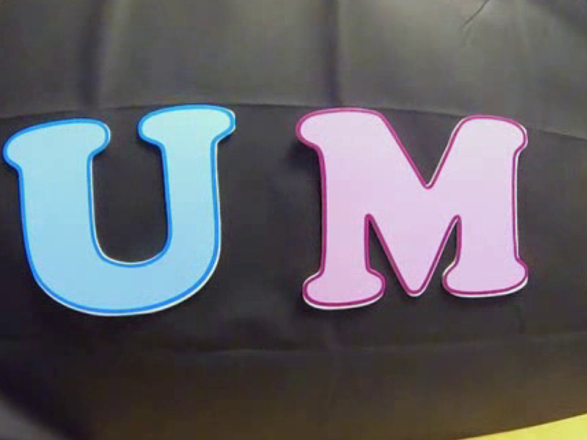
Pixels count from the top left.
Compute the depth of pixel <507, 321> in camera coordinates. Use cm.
Around 61.8 centimetres.
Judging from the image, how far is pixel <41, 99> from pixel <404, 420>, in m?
Around 0.820 metres.
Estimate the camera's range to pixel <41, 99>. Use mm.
Around 569 millimetres.
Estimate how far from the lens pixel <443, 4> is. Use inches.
Around 24.3 inches.
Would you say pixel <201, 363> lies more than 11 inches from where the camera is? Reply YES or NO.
YES.
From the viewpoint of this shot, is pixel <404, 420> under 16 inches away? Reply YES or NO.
NO.
